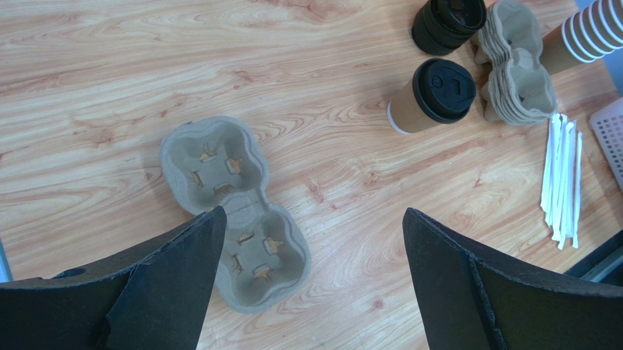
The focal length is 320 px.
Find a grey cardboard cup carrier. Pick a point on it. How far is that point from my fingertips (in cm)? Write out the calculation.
Where the fingertips would meet: at (314, 218), depth ≈ 14.9 cm
Grey cardboard cup carrier: at (215, 166), depth ≈ 38.5 cm
Ahead = object depth - fingertip depth = 38.5 - 14.9 = 23.6 cm
Right of the fingertips ≈ -12.2 cm
Down from the fingertips ≈ -3.4 cm
Straight-line distance = √(ahead² + right² + down²) = √(23.6² + (-12.2)² + (-3.4)²) = 26.8 cm
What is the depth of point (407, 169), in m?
0.48
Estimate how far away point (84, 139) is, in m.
0.34
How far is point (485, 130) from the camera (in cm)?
55.0
